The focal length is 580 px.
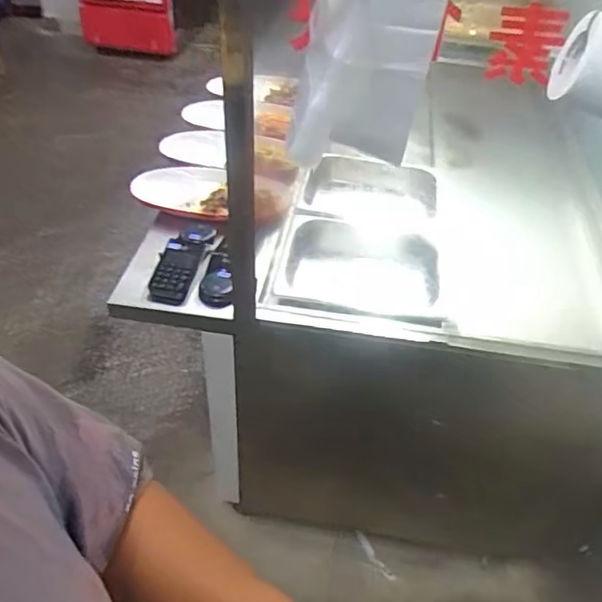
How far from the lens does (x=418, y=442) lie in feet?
3.859

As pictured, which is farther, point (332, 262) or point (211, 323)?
point (332, 262)

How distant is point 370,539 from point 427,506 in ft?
0.739

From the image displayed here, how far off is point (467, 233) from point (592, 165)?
0.391 m

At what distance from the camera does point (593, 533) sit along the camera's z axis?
5.098ft

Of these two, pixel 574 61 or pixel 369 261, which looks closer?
pixel 574 61

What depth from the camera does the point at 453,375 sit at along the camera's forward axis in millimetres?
1013

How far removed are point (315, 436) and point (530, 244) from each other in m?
0.874

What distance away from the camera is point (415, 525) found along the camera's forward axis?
4.588 feet

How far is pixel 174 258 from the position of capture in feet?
3.589

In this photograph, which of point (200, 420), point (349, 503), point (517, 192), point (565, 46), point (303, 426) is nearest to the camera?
point (565, 46)

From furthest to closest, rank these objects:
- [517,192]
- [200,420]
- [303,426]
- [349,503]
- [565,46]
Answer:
1. [200,420]
2. [517,192]
3. [349,503]
4. [303,426]
5. [565,46]

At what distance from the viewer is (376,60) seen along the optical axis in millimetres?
656

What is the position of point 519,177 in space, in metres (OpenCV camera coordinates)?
(0.586, -0.332, 1.548)

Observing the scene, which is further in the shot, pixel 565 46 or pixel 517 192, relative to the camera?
pixel 517 192

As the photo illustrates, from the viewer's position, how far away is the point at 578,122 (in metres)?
1.346

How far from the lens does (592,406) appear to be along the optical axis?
980 mm

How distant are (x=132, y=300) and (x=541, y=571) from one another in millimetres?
1339

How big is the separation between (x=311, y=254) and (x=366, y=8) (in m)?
0.677

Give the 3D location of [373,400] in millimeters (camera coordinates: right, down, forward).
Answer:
(139, 192, 1108)

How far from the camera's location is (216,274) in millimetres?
1049

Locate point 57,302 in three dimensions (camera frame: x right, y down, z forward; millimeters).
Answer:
(-931, 5, 2202)

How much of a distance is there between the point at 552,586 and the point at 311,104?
4.943 feet
